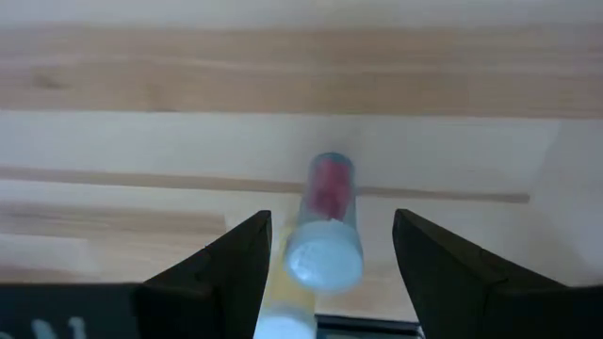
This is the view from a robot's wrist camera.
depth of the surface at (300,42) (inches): 4.8
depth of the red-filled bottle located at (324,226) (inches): 3.8
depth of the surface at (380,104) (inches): 5.1
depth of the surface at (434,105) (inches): 5.0
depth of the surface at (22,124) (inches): 6.3
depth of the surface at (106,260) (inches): 8.1
